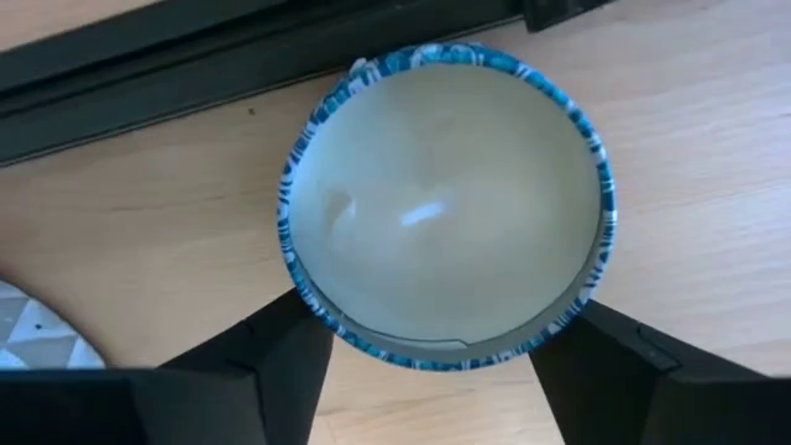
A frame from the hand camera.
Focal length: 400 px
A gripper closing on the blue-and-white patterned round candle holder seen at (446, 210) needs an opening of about 2.3in.
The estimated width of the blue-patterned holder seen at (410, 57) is 2.3in.
